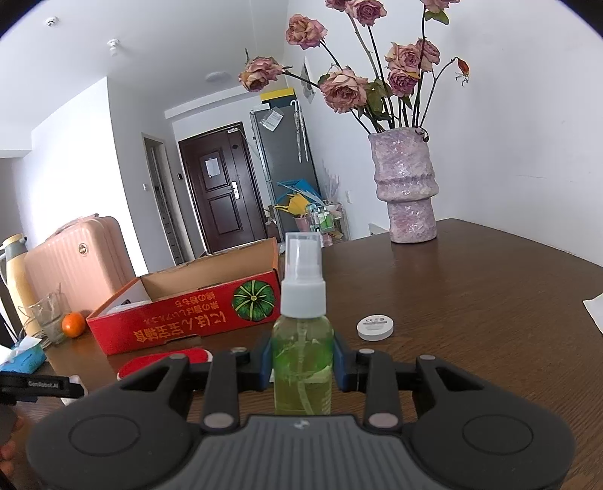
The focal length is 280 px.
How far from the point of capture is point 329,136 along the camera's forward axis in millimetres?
1903

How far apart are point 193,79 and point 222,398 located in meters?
4.187

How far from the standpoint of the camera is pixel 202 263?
56.6 cm

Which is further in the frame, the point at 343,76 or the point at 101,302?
the point at 101,302

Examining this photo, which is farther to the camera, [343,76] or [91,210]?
[91,210]

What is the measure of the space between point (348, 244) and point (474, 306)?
1.293 ft

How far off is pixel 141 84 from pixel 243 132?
6.742 feet

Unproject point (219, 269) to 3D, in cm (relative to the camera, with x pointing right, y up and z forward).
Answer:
(-17.4, 0.5, 57.3)

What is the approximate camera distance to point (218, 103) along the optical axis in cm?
394.5

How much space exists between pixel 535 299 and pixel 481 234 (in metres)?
0.302

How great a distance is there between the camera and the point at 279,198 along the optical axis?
2948 mm

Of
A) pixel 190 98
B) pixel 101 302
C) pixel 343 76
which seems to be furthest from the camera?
pixel 190 98

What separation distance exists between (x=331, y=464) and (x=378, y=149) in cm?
56.9

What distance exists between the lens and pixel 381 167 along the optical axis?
0.532m

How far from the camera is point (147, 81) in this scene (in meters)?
2.465

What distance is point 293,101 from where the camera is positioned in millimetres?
2690

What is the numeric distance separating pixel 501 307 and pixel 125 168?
10.589 ft

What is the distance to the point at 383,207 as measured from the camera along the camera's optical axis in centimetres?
129.1

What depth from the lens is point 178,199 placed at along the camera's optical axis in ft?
12.759

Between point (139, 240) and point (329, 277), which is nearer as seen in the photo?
point (329, 277)

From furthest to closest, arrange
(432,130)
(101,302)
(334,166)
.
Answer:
(334,166) > (432,130) > (101,302)

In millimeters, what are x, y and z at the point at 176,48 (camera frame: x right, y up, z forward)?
(-1309, 2324, 1990)

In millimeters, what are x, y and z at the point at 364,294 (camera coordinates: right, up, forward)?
(88, -32, 396)
